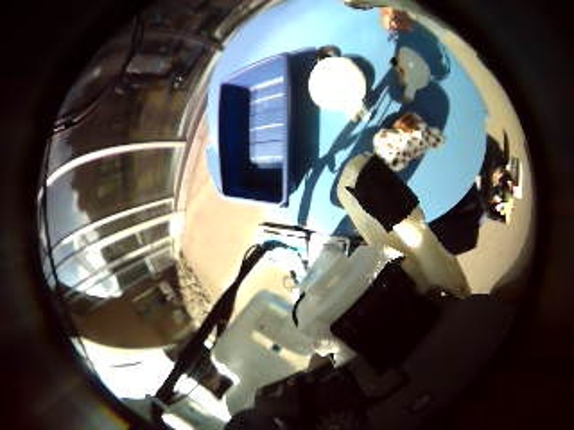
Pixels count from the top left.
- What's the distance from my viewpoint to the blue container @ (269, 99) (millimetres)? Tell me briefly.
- 340 millimeters from the camera.
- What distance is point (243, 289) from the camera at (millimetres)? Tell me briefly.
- 2158 millimeters.
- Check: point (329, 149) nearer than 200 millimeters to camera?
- No
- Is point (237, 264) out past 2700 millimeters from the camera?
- No
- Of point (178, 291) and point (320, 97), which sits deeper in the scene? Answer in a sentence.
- It would be point (178, 291).
